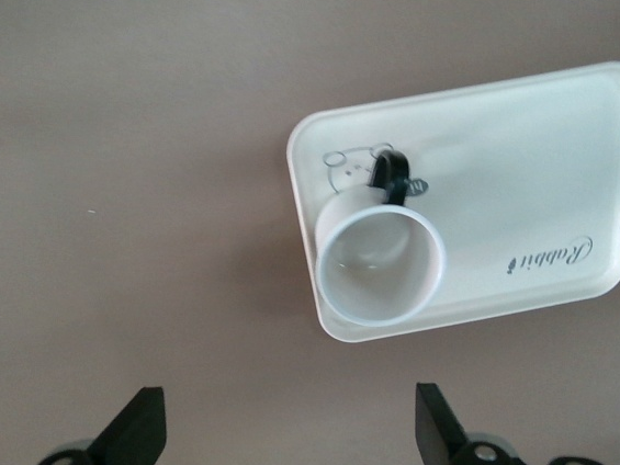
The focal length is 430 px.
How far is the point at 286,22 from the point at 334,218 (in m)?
0.16

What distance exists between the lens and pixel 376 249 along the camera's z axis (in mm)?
392

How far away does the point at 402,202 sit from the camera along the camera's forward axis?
12.13 inches

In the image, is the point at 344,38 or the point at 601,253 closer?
the point at 344,38

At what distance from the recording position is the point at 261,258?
391 mm

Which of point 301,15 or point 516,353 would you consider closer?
point 301,15

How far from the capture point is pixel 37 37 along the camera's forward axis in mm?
323

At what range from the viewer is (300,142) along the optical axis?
1.170 ft

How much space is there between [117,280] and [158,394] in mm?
267

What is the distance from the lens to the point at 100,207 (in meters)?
0.37

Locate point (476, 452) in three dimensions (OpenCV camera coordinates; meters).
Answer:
(0.041, 0.054, 0.103)

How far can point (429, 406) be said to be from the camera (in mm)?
129

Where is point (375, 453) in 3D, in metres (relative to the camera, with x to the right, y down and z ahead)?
(0.075, 0.250, 0.476)

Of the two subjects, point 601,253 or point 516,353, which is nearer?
point 601,253

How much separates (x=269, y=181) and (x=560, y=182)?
0.27m

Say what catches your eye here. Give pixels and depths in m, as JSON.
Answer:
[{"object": "tray", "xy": [537, 165], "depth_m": 0.375}, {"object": "cup", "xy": [380, 268], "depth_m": 0.395}]

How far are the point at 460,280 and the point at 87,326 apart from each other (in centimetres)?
35.9

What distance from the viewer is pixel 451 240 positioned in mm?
396
